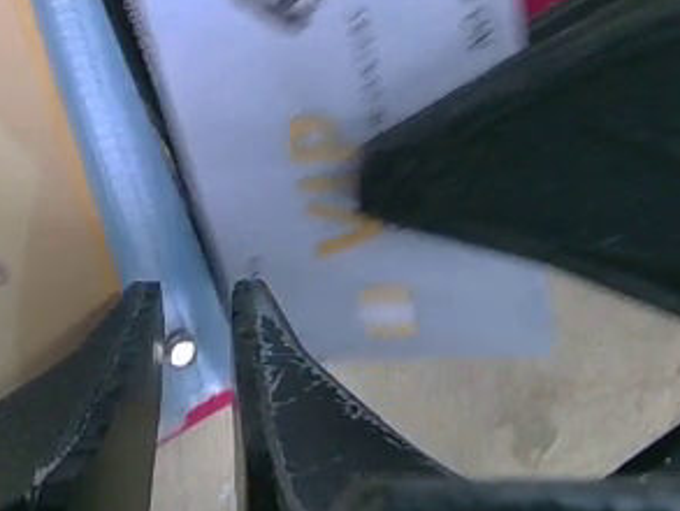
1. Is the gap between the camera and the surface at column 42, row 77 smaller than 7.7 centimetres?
Nope
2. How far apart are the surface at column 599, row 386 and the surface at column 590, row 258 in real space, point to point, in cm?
11.1 centimetres
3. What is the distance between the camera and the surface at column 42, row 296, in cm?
14.5 centimetres
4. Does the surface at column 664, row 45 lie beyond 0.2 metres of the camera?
Nope
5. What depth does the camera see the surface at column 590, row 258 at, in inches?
5.1 inches
